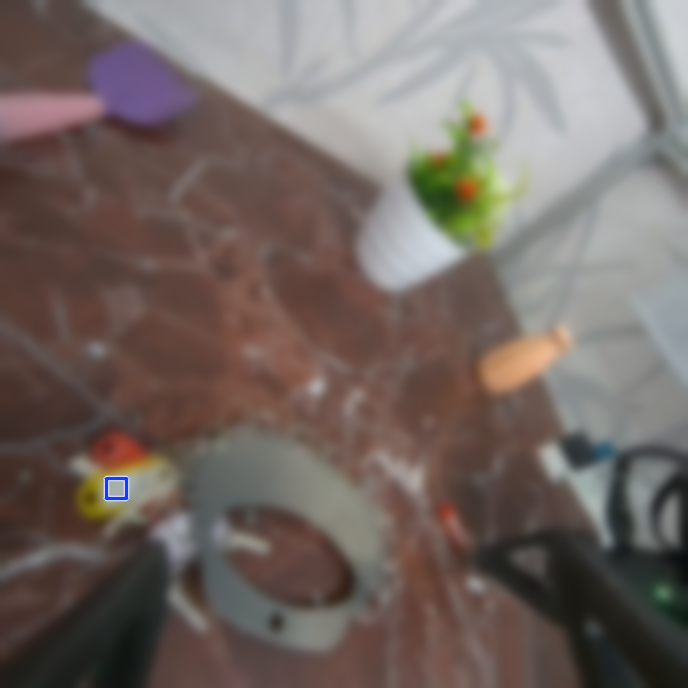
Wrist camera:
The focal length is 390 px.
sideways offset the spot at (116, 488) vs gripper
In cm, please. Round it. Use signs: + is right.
-13
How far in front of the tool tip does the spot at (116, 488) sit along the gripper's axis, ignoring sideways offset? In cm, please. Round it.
10
